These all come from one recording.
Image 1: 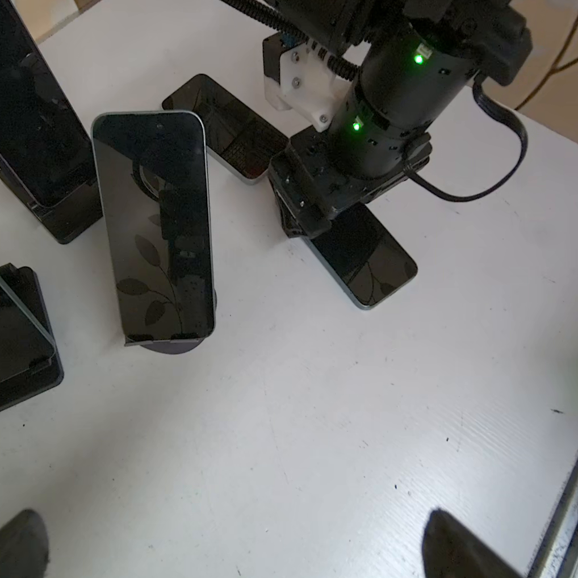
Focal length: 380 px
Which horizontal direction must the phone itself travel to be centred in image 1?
right

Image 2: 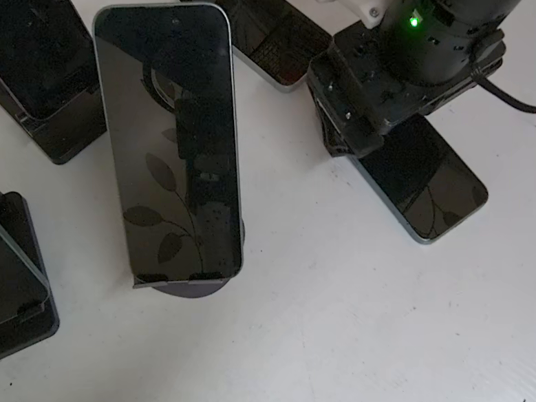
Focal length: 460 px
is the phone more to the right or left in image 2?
left

